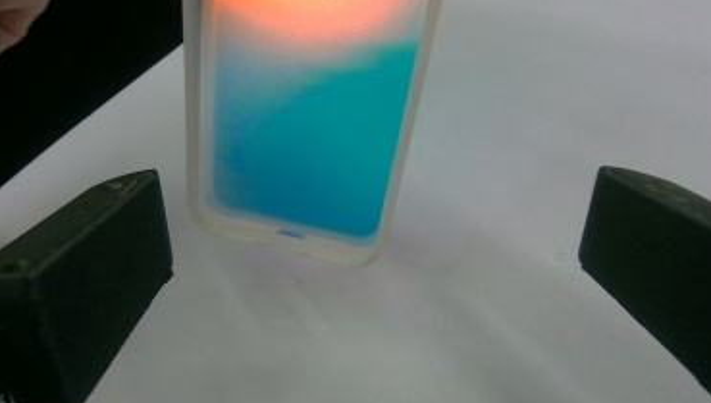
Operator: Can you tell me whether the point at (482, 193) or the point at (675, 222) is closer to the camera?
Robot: the point at (675, 222)
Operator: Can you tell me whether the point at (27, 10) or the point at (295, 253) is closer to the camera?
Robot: the point at (27, 10)
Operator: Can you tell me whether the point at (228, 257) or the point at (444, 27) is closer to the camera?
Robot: the point at (228, 257)
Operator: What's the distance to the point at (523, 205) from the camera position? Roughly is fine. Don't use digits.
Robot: nineteen centimetres
